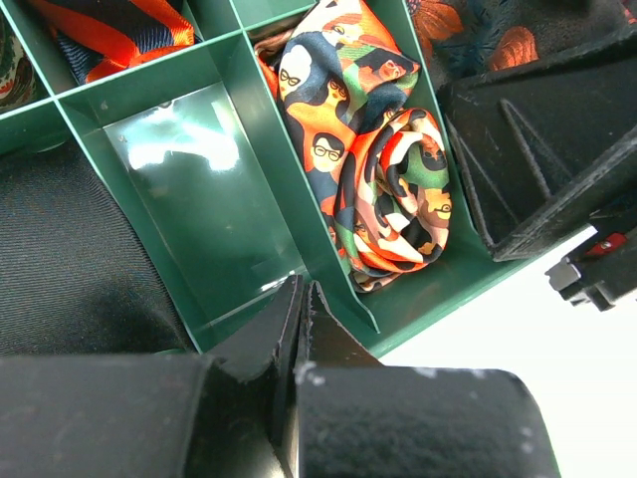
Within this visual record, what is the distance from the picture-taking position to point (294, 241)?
21.0cm

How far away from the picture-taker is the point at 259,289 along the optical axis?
0.208 meters

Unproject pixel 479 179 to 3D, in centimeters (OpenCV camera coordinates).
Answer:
(6.0, -2.4, 14.5)

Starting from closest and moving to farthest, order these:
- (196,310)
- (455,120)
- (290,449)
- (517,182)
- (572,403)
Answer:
(290,449) → (517,182) → (455,120) → (196,310) → (572,403)

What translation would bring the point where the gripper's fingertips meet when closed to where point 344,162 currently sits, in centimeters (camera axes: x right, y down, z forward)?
(1.6, -4.9, 0.4)

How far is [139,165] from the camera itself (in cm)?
18.0

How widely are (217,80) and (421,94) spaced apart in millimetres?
92

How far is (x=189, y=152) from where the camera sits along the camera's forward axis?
18.5 centimetres

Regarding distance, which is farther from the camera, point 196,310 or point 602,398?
point 602,398

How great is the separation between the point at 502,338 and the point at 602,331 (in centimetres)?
10.2

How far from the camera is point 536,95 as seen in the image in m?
0.124

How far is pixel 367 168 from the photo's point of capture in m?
0.149

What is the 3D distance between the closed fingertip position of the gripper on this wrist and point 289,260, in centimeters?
6.3

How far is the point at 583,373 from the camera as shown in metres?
0.305

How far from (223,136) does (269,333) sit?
0.412ft

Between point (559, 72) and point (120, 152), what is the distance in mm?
172

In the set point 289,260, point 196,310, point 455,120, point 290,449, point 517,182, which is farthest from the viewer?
point 289,260

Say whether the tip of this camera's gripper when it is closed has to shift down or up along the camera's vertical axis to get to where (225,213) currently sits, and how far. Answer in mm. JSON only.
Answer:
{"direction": "up", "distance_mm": 32}

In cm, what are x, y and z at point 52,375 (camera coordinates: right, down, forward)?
(-2.2, 1.1, 3.3)

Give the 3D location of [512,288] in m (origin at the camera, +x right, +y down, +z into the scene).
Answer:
(0.134, 0.031, 0.267)

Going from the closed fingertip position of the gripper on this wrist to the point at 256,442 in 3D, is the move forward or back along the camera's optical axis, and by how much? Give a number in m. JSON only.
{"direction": "back", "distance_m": 0.092}

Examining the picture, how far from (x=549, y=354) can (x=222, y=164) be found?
0.883 ft

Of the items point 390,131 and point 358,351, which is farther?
point 390,131

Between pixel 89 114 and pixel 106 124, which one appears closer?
pixel 89 114

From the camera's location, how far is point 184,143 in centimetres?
18.4

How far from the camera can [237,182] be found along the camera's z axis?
19.5 cm
